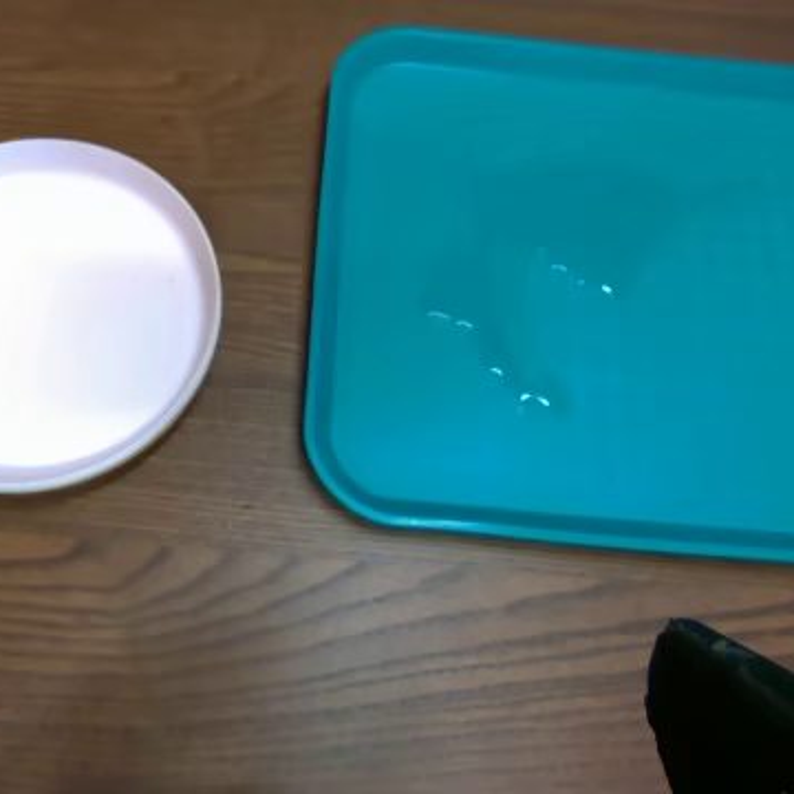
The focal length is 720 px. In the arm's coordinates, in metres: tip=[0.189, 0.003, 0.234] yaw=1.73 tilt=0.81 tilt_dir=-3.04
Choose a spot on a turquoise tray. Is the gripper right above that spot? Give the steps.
Turquoise tray: pixel (662, 287)
Where the gripper would land: (266, 659)
Gap right in the picture: about 0.214 m
Gap up in the picture: about 0.196 m
Picture right, in the arm's axes = (cos(yaw), sin(yaw)) = (cos(1.73), sin(1.73)) = (-0.159, 0.987)
Picture up, in the arm's axes = (-sin(yaw), cos(yaw)) = (-0.987, -0.159)
Move = gap right * picture right + gap up * picture up = 0.214 * (-0.159, 0.987) + 0.196 * (-0.987, -0.159) = (-0.227, 0.180) m
Goal = tip + move = (0.189, 0.003) + (-0.227, 0.180) = (-0.038, 0.183) m
Length of the move = sqrt((-0.227)^2 + 0.180^2) = 0.290 m
Lined up (within 0.02 m)? 0.290 >= 0.02, so no
